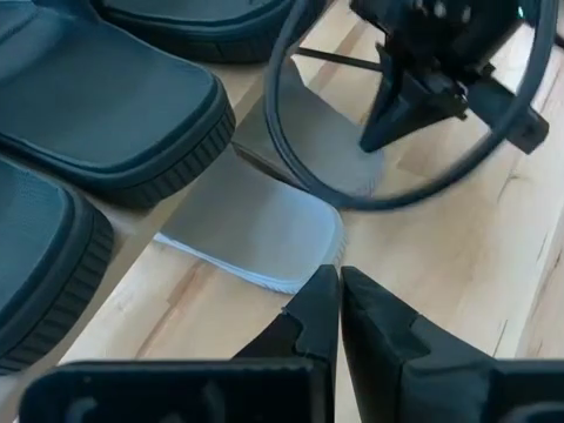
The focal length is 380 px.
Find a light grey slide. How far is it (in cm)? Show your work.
Position in the image: (250, 223)
Opposite edges: (234, 272), (285, 184)
Size in the image = sqrt((285 - 234)^2 + (272 - 184)^2) = 102 px
Real size: about 8.3 cm
Depth = focal length * real size / size in the image = 380 * 8.3 / 102 = 30.9 cm
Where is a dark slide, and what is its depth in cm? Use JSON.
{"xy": [58, 88], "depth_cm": 17.8}
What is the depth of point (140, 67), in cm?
18.2
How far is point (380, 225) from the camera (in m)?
0.31
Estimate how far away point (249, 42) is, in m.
0.20
